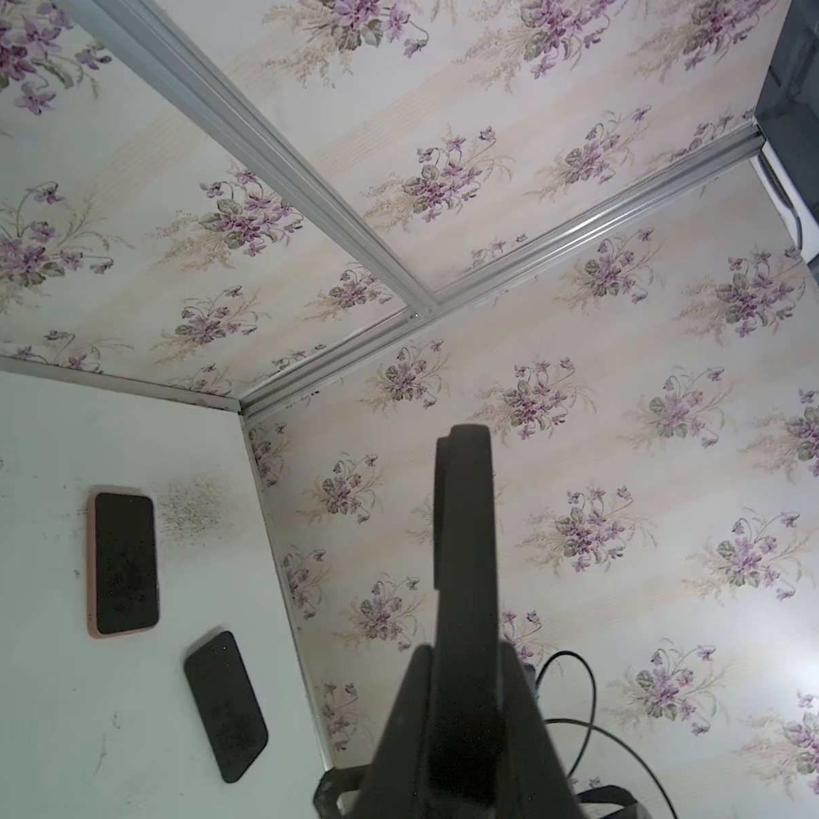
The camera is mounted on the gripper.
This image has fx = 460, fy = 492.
Is the width of the black rectangle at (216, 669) greater than 13 cm?
A: Yes B: No
-> B: No
To land on the phone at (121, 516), should the black rectangle move up or down on screen?
A: down B: up
-> B: up
